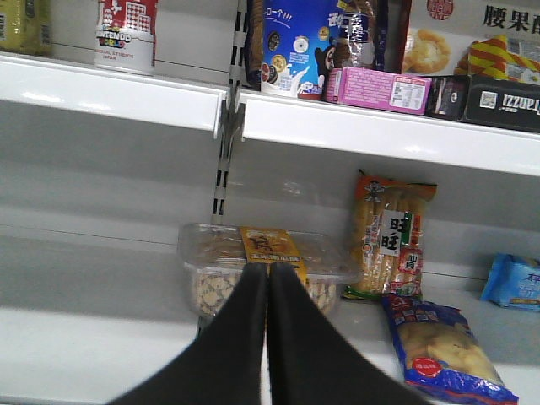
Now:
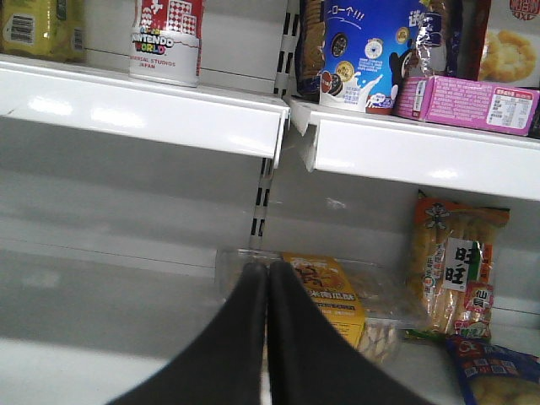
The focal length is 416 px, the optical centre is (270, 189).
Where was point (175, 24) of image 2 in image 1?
[132, 22]
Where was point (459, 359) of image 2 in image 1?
[391, 312]
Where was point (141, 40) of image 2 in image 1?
[103, 36]
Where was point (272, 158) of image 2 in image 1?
[212, 131]
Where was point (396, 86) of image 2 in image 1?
[322, 76]
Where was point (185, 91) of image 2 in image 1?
[139, 77]
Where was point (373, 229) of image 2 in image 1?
[321, 206]
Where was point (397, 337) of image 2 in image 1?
[336, 292]
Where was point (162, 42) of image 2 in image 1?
[121, 38]
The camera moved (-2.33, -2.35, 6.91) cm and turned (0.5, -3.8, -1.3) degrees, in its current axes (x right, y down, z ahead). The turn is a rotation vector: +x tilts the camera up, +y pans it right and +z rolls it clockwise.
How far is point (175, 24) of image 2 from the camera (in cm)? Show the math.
In image 1: (132, 22)
Lens distortion: small
Corrected for the turn = (132, 22) rotated by (-0.5, 3.8, 1.3) degrees = (166, 27)
Disparity in x = 166 - 175 = -9 px, too small to triangulate
Estimated depth ~ 29.4 cm
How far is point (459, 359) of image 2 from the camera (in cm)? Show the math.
In image 1: (391, 312)
Lens distortion: small
Corrected for the turn = (391, 312) rotated by (-0.5, 3.8, 1.3) degrees = (419, 322)
Disparity in x = 419 - 459 = -40 px
Pixels from centre = 419 - 270 = 149 px
Depth = (focal length * move right - pixels from centre * move ahead) / disparity = (416 * (-2.33) - 149 * 6.91) / (-40) = (-969.28 - 1029.59) / (-40) = -1998.87 / (-40) = 50.0 cm
